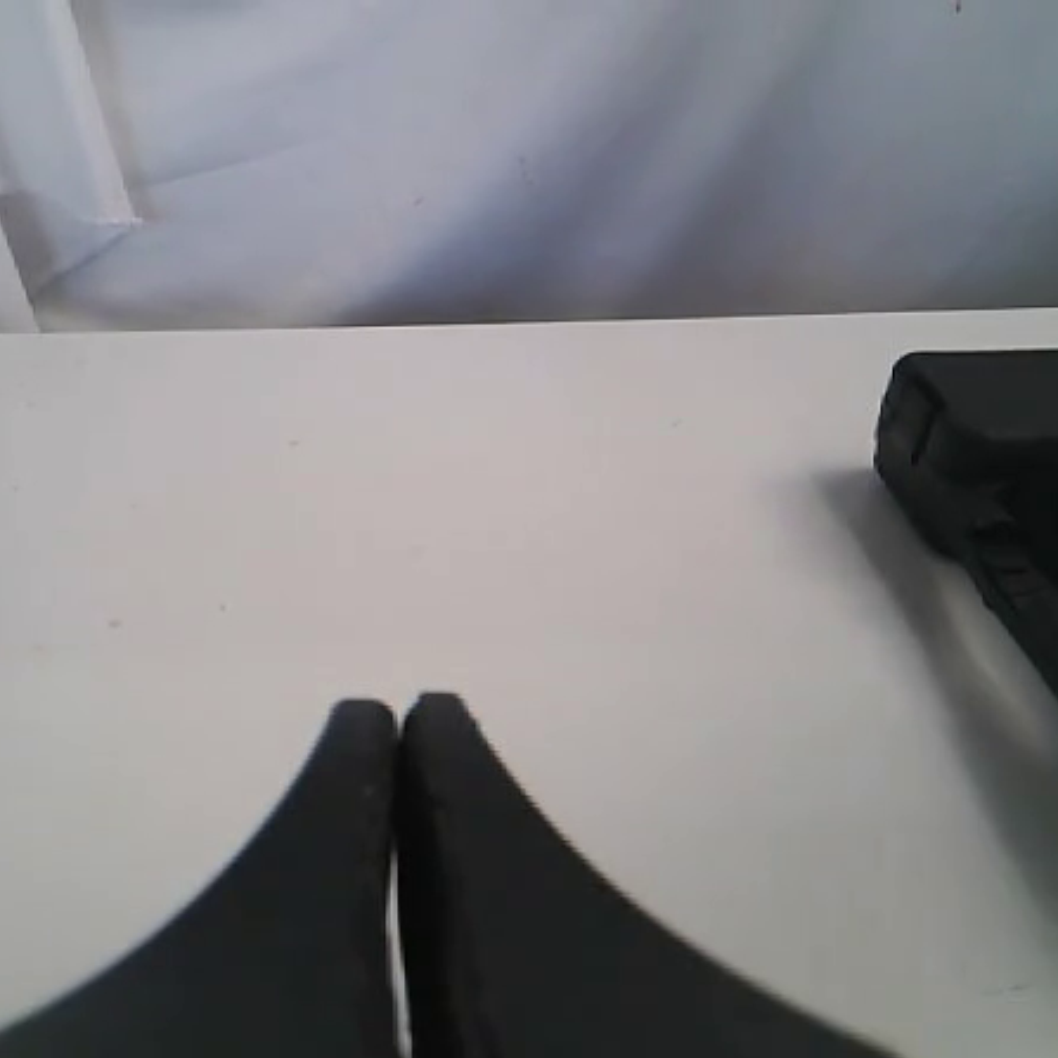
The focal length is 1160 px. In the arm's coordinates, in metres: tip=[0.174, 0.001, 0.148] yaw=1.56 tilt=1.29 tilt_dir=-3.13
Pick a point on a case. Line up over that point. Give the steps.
Case: at (1035, 484)
Going straight down, the gripper lands: below the image
Gap right in the image: about 0.225 m
Gap up in the image: about 0.275 m
Image right, in the arm's axes = (cos(yaw), sin(yaw)) = (cos(1.56), sin(1.56)) = (0.011, 1.000)
Image up, in the arm's axes = (-sin(yaw), cos(yaw)) = (-1.000, 0.011)
Move = gap right * image right + gap up * image up = 0.225 * (0.011, 1.000) + 0.275 * (-1.000, 0.011) = (-0.273, 0.228) m
Target = tip + move = (0.174, 0.001) + (-0.273, 0.228) = (-0.099, 0.229) m
Length of the move = sqrt((-0.273)^2 + 0.228^2) = 0.356 m
Lined up before moving (within 0.02 m)? 0.356 >= 0.02, so no
